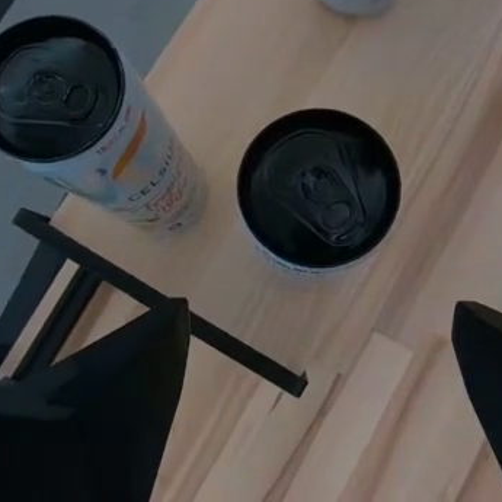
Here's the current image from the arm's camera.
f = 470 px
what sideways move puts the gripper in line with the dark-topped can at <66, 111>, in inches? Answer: 3.5 inches left
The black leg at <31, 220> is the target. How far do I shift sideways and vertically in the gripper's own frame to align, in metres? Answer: 0.167 metres left / 0.027 metres down
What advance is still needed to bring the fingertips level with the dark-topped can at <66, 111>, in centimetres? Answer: about 7.2 centimetres
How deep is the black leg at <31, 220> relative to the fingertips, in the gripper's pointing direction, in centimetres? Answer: about 17.2 centimetres
